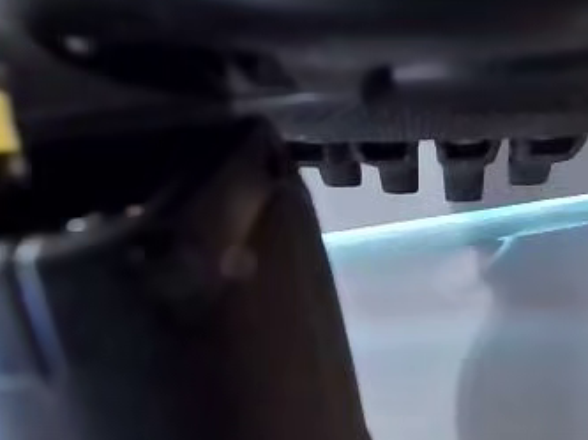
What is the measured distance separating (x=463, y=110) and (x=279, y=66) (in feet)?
0.078

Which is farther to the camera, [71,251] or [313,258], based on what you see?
[313,258]

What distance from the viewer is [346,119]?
0.070 m

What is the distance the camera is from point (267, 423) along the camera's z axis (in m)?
0.062

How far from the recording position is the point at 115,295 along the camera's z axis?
0.051m

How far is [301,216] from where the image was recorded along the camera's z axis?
6.9 cm

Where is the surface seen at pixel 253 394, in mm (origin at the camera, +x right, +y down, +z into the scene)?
(-4, 19, 60)

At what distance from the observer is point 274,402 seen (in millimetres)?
63

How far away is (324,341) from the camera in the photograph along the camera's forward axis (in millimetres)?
73

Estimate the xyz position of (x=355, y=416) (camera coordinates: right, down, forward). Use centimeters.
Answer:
(0.9, 3.0, 8.0)

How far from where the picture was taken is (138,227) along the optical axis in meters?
0.050

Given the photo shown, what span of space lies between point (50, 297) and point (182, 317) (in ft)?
0.037

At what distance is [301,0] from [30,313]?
3.9 cm

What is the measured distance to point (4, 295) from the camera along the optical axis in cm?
5.0

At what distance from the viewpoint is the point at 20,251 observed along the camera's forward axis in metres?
0.048

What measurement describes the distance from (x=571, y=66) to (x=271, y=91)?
0.035m

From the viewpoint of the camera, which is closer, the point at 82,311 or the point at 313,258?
the point at 82,311

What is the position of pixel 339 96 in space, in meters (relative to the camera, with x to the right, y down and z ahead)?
(0.006, -0.015, 0.065)

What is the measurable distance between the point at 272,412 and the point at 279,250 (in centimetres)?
1.9
